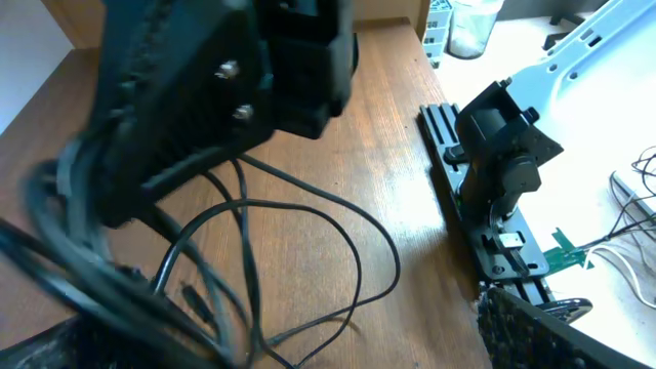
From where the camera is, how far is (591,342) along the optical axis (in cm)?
6.5

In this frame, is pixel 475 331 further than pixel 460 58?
No

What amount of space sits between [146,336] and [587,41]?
1.095 ft

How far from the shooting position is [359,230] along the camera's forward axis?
16.71 inches

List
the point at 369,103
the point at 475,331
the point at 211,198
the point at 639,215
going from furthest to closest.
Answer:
the point at 639,215
the point at 369,103
the point at 211,198
the point at 475,331

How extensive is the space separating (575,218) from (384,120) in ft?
4.05

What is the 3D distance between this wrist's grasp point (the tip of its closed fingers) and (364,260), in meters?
0.31

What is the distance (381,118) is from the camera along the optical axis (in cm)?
55.7

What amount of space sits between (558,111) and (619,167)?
1.66 meters

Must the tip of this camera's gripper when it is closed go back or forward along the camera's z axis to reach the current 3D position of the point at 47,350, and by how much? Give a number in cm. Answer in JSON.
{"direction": "back", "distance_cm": 3.7}

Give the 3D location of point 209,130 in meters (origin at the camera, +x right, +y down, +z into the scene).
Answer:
(-0.047, -0.021, 0.130)

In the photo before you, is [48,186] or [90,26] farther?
[90,26]

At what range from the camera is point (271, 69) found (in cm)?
14.1

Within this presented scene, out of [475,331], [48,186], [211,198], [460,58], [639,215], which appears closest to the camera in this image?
[48,186]

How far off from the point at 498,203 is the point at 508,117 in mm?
104

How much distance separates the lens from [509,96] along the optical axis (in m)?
0.30

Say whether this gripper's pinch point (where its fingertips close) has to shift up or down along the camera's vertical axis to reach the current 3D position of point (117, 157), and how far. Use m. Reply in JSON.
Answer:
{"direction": "up", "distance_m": 0.042}

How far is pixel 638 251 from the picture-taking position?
122.6 cm

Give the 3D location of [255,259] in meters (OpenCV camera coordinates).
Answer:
(-0.089, 0.091, 0.408)

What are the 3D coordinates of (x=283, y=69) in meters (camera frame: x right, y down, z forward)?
(-0.019, -0.049, 0.140)

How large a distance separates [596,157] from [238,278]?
1.80 meters

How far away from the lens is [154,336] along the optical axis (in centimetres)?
8.8

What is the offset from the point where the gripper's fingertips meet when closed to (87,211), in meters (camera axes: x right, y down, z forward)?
(-0.069, -0.026, 0.001)

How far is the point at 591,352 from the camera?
0.06 metres

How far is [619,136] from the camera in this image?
5.289 feet

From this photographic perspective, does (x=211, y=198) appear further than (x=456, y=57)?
No

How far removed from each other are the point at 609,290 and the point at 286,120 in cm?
146.1
